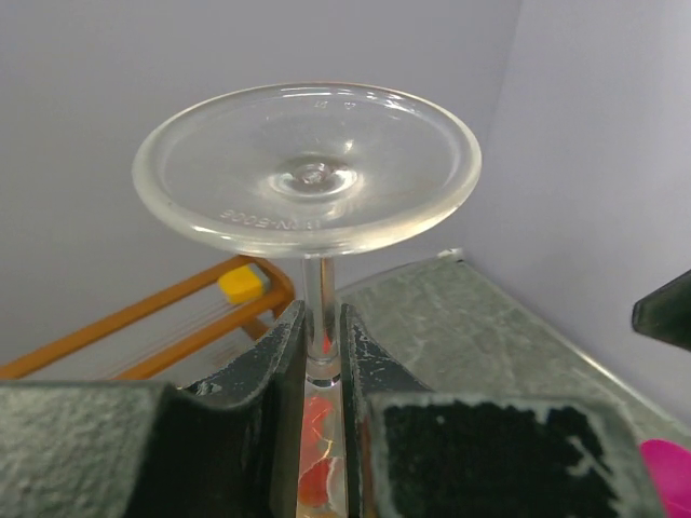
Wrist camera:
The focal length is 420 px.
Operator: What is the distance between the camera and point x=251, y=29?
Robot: 57.5 centimetres.
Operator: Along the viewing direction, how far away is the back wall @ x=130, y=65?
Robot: 52.8 centimetres.
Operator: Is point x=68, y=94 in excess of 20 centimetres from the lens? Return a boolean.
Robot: True
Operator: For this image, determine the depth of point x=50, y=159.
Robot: 53.9 centimetres.
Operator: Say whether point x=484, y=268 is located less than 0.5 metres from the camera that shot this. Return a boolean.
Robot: False
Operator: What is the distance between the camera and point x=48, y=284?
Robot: 62.2 centimetres.
